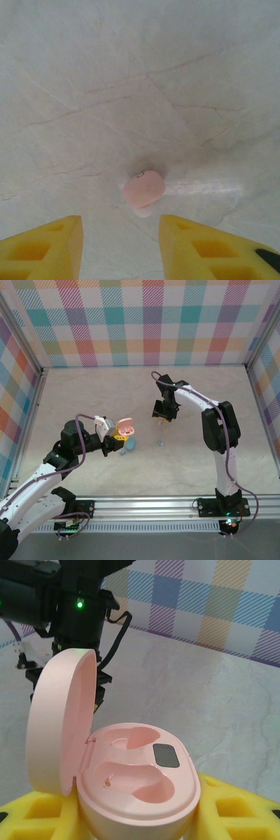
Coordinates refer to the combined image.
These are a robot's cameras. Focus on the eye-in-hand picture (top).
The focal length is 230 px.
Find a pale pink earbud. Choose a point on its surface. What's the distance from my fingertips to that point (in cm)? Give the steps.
Where the fingertips would meet: pixel (120, 227), depth ≈ 9.3 cm
Pale pink earbud: pixel (143, 189), depth ≈ 11.2 cm
Ahead = object depth - fingertip depth = 11.2 - 9.3 = 1.9 cm
Right of the fingertips ≈ 1.2 cm
Down from the fingertips ≈ -1.1 cm
Straight-line distance = sqrt(ahead^2 + right^2 + down^2) = sqrt(1.9^2 + 1.2^2 + (-1.1)^2) = 2.5 cm
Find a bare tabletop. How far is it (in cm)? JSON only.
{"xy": [49, 87], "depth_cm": 11.5}
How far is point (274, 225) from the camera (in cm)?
11.1
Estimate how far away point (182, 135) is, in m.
0.11
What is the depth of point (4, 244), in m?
0.07
